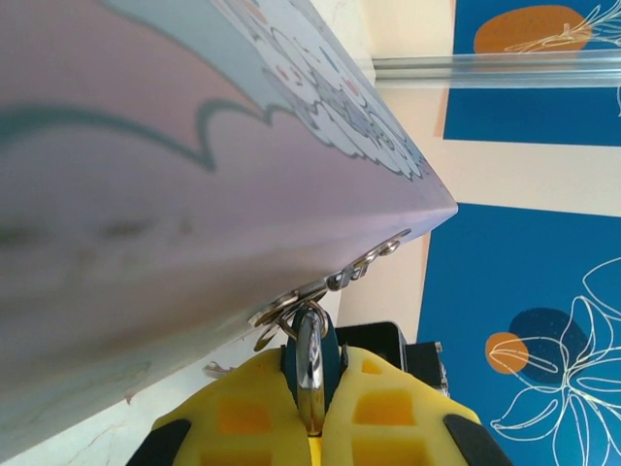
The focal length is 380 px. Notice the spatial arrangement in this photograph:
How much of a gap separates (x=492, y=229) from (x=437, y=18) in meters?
0.339

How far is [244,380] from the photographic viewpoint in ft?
0.250

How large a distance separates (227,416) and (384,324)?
15.1cm

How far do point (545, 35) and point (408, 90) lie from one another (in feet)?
0.730

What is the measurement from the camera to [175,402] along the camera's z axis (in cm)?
23.8

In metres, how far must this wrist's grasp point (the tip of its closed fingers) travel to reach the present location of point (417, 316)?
0.566

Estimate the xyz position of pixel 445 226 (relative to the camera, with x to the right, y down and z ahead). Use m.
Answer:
(0.224, -0.007, 0.636)

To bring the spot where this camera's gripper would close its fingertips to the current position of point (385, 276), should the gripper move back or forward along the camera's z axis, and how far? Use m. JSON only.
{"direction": "forward", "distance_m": 0.555}

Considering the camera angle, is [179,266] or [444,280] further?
[444,280]

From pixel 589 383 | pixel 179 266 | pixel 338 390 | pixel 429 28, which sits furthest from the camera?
pixel 429 28

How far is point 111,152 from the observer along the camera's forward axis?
0.042 metres

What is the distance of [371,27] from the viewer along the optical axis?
62.0cm

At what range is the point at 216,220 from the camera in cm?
4.9

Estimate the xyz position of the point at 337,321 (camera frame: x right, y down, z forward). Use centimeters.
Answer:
(4.4, 15.5, 65.3)

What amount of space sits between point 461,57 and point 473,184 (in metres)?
0.223

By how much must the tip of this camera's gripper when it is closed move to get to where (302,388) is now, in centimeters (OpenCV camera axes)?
(-0.3, -0.6, -2.4)

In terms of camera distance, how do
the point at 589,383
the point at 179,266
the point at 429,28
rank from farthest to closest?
the point at 429,28 → the point at 589,383 → the point at 179,266

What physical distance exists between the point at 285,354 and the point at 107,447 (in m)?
0.166

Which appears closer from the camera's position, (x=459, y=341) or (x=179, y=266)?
(x=179, y=266)

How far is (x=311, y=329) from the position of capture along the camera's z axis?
0.244 ft

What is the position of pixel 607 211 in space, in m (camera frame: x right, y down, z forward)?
(0.448, -0.030, 0.570)

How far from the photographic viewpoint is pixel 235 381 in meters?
0.076

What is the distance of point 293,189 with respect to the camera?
0.216 ft

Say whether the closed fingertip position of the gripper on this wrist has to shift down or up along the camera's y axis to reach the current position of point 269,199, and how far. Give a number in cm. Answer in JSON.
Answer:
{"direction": "up", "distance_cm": 4.0}

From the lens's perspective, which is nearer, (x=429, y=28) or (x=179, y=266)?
(x=179, y=266)

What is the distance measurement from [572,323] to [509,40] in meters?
0.445

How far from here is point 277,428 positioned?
0.061m
